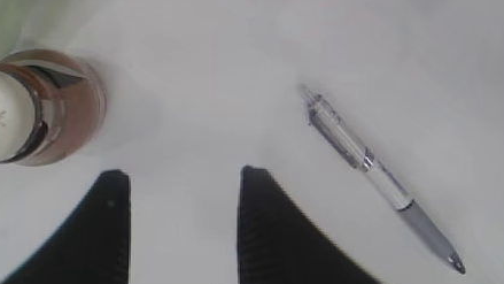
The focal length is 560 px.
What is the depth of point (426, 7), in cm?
35.7
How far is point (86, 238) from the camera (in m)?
0.09
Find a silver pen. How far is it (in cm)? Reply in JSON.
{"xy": [324, 117], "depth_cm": 34.6}
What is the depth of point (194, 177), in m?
0.35
